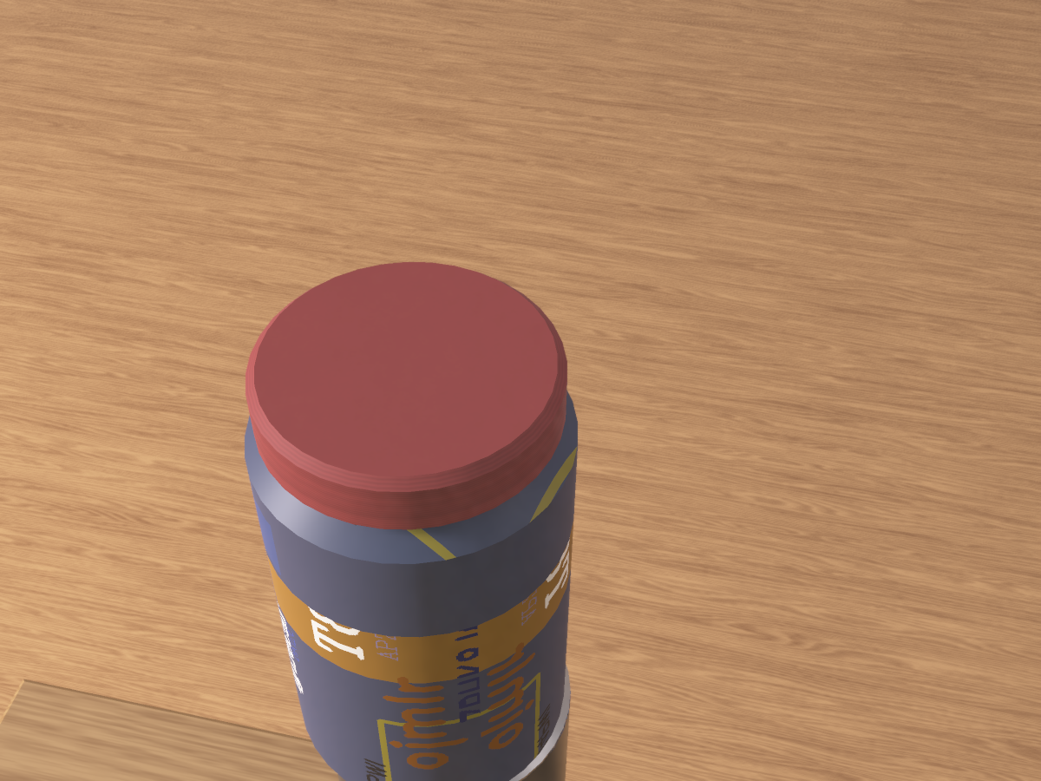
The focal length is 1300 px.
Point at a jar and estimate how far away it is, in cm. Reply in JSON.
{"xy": [417, 517], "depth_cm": 24.1}
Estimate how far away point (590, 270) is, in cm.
176.9
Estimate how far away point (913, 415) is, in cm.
158.6
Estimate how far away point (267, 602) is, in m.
1.392
